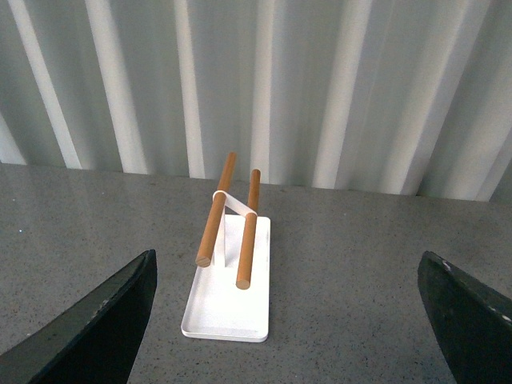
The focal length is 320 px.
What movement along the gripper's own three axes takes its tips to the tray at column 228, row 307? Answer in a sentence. The move is 45 mm left, 271 mm down and 217 mm forward.
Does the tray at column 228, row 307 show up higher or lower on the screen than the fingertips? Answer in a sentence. In the photo, the tray at column 228, row 307 appears lower than the fingertips.
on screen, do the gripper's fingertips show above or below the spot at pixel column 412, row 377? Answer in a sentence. In the picture, the gripper's fingertips are above the spot at pixel column 412, row 377.
